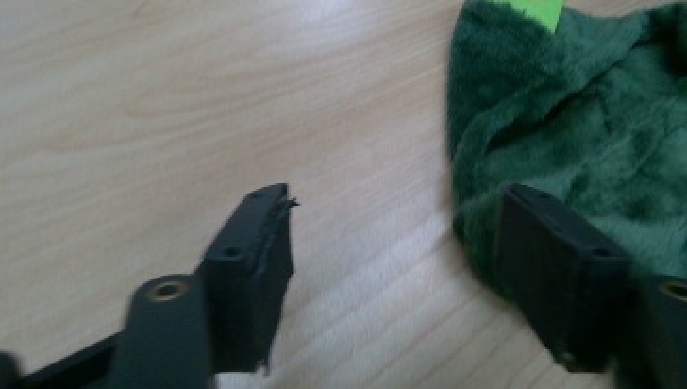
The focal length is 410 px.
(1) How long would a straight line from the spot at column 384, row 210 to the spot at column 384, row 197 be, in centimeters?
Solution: 0.5 cm.
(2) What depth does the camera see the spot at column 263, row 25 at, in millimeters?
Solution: 186 mm.
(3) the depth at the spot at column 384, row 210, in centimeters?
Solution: 14.7 cm.
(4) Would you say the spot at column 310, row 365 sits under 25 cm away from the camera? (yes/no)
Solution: Yes.
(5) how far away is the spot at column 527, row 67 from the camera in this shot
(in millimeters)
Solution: 157 mm.
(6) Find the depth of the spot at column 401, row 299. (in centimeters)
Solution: 13.3 cm.
